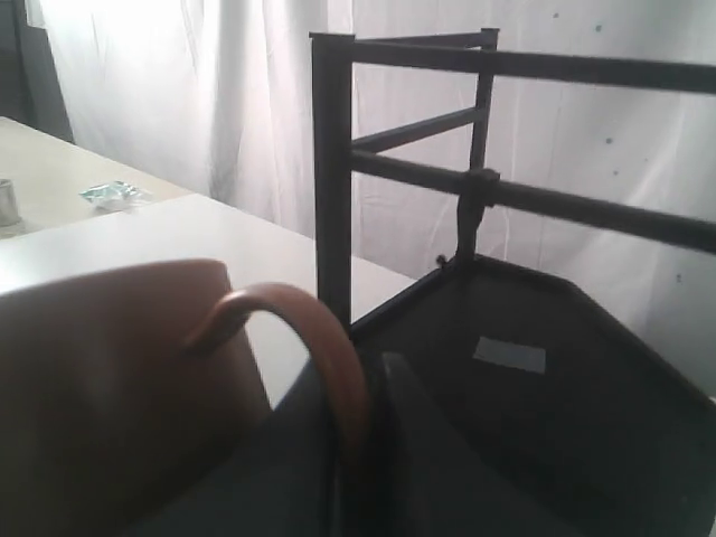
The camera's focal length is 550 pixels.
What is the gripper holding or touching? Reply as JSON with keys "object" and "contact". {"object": "brownish mug, close to the camera", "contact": "unclear"}
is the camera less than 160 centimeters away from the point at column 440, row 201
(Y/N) Y
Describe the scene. A brownish mug with a curved handle fills the left foreground, next to a black rack with rails and a dark flat shelf. Behind them is a pale tabletop with a small crinkled packet and a metallic cylinder at the left edge. A whitish curtain hangs in the background.
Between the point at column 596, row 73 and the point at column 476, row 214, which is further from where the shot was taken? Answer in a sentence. It's the point at column 476, row 214.
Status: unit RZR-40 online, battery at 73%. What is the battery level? 73%
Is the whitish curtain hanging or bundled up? Hanging down
